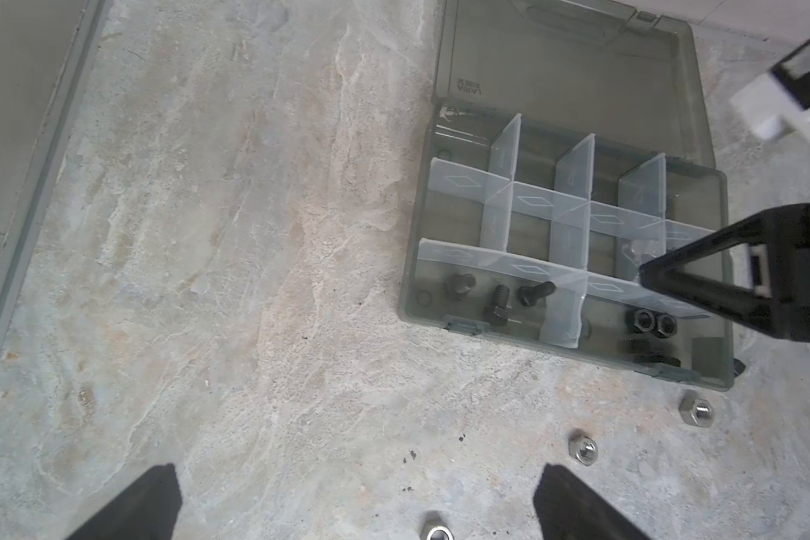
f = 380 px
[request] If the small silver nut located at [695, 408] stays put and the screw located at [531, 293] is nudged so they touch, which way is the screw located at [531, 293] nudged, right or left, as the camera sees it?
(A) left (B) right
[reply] B
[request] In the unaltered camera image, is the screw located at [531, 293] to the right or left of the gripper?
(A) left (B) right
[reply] B
